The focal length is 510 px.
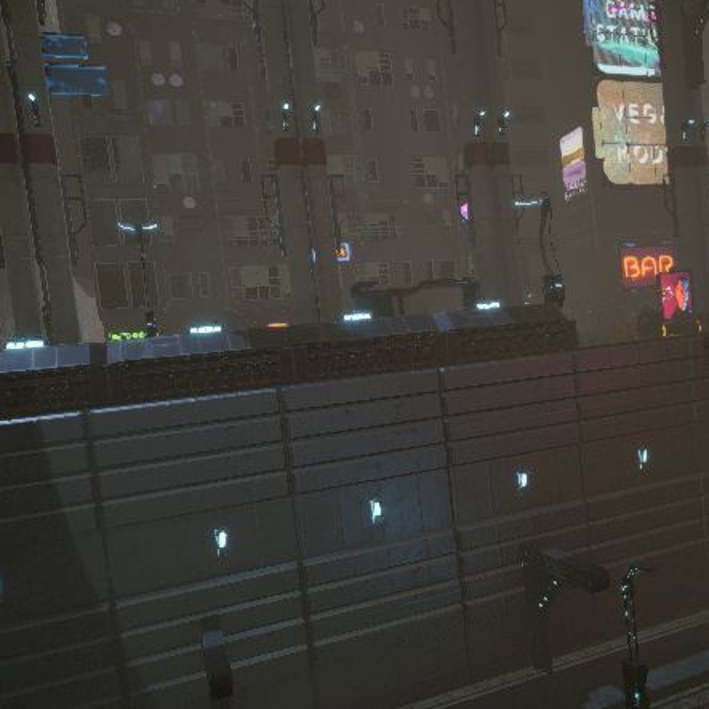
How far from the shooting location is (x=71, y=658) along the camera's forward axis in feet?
46.0

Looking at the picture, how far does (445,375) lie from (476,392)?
143 cm

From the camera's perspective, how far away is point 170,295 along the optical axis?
26.6m

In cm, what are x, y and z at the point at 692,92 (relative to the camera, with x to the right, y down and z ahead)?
(1810, -1398, 3048)

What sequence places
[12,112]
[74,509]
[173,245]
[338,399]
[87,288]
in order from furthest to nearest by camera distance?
[87,288] → [173,245] → [12,112] → [338,399] → [74,509]

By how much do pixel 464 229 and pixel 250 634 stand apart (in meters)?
25.4

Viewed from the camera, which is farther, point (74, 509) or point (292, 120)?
point (292, 120)

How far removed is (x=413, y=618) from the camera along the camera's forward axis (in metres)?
17.9

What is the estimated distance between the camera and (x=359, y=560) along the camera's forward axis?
17362mm

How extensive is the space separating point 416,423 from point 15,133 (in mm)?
18248

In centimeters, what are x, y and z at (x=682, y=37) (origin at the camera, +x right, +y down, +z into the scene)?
(1758, -1692, 3073)

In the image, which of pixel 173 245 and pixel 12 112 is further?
pixel 173 245

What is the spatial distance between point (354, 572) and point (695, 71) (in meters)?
31.4

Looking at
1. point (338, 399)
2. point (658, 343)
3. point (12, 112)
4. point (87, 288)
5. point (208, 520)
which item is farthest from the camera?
point (87, 288)

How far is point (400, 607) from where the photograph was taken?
1775 centimetres

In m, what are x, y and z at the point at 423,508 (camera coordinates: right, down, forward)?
(2.48, 5.70, 18.58)

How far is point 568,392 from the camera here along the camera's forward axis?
2089 centimetres

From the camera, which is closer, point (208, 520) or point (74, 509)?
point (74, 509)

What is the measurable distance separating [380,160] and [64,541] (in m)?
25.9

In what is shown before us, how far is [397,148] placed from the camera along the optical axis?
104 feet

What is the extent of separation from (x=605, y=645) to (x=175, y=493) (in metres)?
18.2

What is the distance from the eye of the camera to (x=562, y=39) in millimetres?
37111

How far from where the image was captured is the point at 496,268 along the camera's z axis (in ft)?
83.4
